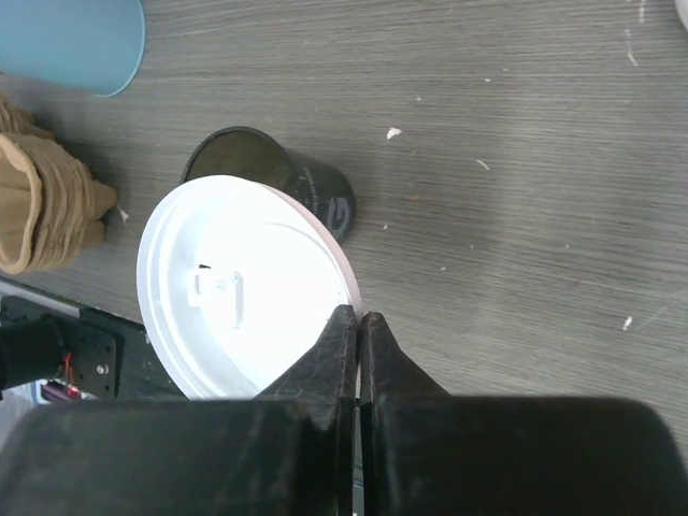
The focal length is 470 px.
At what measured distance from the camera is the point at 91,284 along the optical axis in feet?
1.587

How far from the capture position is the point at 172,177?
416 millimetres

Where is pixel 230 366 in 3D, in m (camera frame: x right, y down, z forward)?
(-0.044, 0.042, 0.183)

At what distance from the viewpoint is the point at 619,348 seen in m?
0.256

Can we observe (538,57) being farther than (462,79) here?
No

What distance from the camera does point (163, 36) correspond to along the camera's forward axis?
406 mm

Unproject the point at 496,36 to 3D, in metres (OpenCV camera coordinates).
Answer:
(0.092, -0.134, 0.276)

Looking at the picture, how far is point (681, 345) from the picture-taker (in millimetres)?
241

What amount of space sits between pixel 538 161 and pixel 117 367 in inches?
16.66

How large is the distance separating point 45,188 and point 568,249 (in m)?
0.389

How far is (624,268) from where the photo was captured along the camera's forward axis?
0.252 m

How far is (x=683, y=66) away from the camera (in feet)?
0.760

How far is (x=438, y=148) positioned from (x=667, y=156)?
12.8 cm

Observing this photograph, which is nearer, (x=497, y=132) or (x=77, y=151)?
(x=497, y=132)

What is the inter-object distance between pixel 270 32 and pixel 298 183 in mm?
174

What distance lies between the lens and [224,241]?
0.173 m

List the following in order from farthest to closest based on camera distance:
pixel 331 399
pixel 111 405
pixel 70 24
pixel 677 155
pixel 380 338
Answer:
1. pixel 70 24
2. pixel 677 155
3. pixel 380 338
4. pixel 331 399
5. pixel 111 405

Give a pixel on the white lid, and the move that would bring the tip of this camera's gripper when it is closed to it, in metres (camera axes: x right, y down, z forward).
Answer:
(235, 285), offset (-0.045, -0.010, 0.026)
